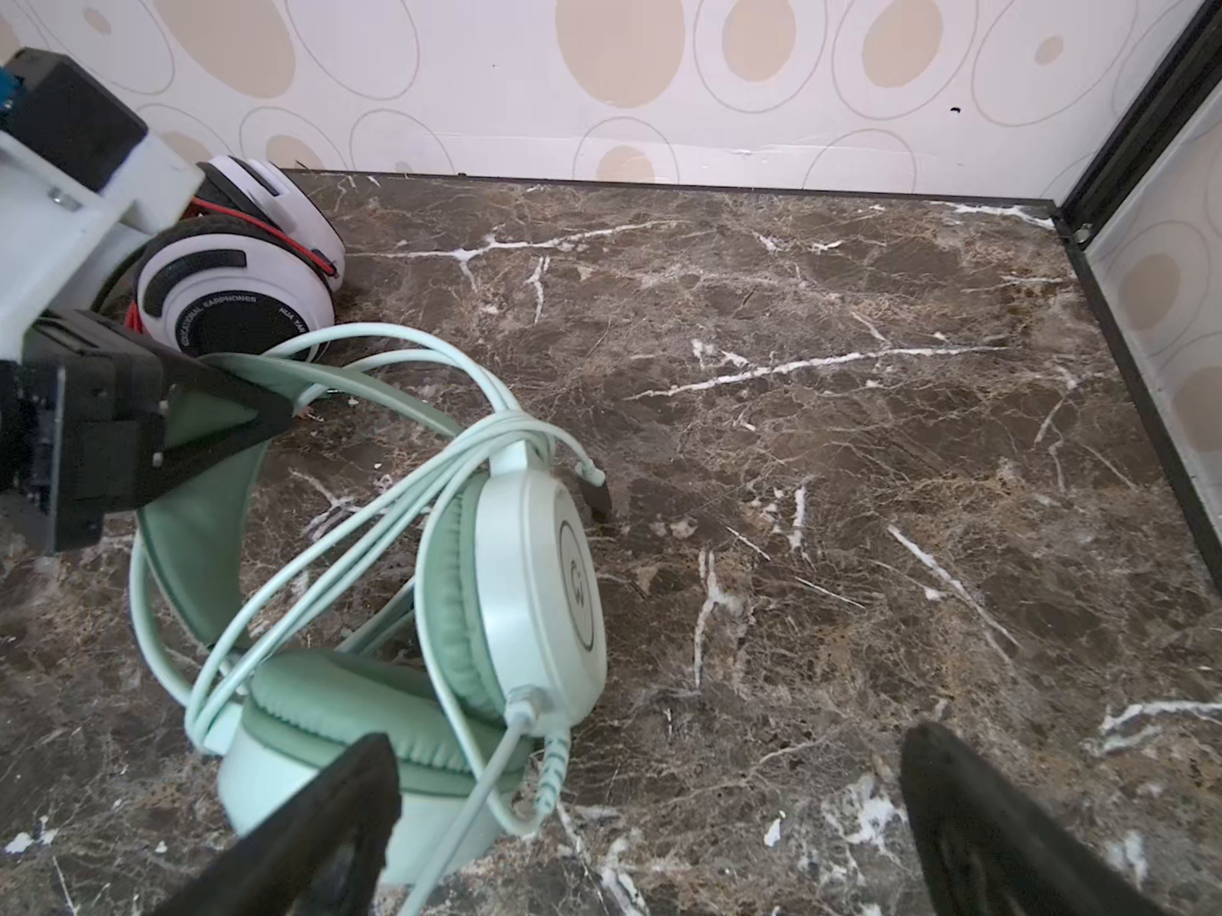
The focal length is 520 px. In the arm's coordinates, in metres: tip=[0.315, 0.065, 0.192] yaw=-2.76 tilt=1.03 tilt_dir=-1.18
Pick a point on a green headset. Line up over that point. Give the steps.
Green headset: pixel (497, 596)
Where the gripper would land: (660, 786)
Gap right in the image ≈ -0.048 m
Gap up in the image ≈ 0.045 m
Image right, in the arm's axes = (cos(yaw), sin(yaw)) = (cos(-2.76), sin(-2.76)) = (-0.928, -0.372)
Image up, in the arm's axes = (-sin(yaw), cos(yaw)) = (0.372, -0.928)
Move = gap right × image right + gap up × image up = -0.048 × (-0.928, -0.372) + 0.045 × (0.372, -0.928) = (0.061, -0.024) m
Target = tip + move = (0.315, 0.065) + (0.061, -0.024) = (0.376, 0.041) m
Length of the move = √(0.061² + (-0.024)²) = 0.066 m
Lined up to begin with (within 0.02 m)? 0.066 ≥ 0.02, so no
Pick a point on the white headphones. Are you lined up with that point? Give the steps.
White headphones: pixel (240, 272)
Where the gripper would land: (660, 786)
Gap right in the image ≈ -0.238 m
Gap up in the image ≈ 0.241 m
Image right, in the arm's axes = (cos(yaw), sin(yaw)) = (cos(-2.76), sin(-2.76)) = (-0.928, -0.372)
Image up, in the arm's axes = (-sin(yaw), cos(yaw)) = (0.372, -0.928)
Move = gap right × image right + gap up × image up = -0.238 × (-0.928, -0.372) + 0.241 × (0.372, -0.928) = (0.311, -0.135) m
Target = tip + move = (0.315, 0.065) + (0.311, -0.135) = (0.626, -0.070) m
Length of the move = √(0.311² + (-0.135)²) = 0.339 m
Lined up (within 0.02 m)? 0.339 ≥ 0.02, so no
